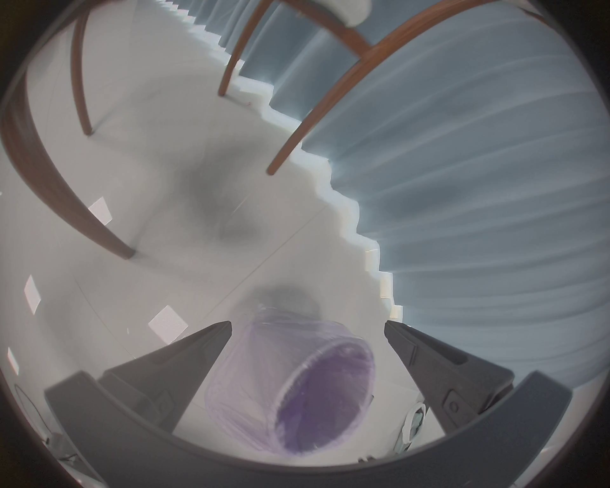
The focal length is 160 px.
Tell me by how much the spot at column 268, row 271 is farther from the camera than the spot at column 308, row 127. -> 12.1 centimeters
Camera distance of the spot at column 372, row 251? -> 72.3 centimeters
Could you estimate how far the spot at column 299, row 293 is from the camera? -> 47.2 centimeters
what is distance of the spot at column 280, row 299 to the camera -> 43.5 centimeters
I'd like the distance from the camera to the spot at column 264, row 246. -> 43.1 centimeters
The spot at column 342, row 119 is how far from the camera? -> 39.9 centimeters
